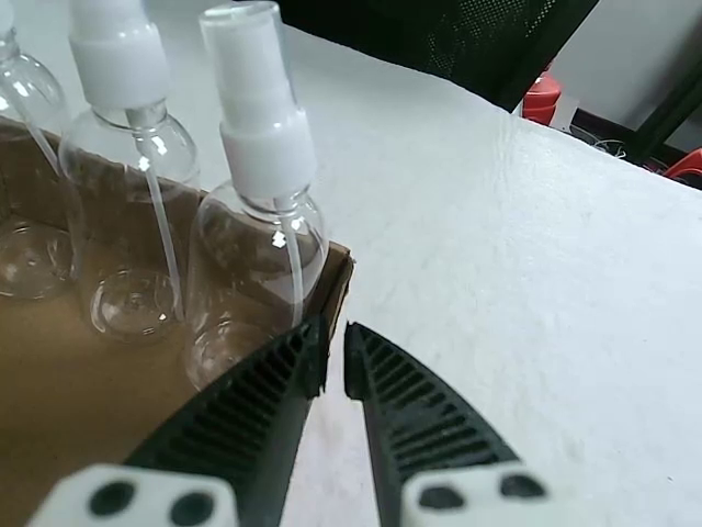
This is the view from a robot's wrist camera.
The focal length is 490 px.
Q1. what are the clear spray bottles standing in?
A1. they're standing in an open cardboard box.

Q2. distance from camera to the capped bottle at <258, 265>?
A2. 14.5cm

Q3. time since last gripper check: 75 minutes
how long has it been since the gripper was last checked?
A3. it's been 75 minutes since the last gripper check.

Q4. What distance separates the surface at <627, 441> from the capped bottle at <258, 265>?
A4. 20.7cm

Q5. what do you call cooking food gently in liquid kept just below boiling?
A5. simmering

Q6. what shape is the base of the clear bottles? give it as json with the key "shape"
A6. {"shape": "round"}

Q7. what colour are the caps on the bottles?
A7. white

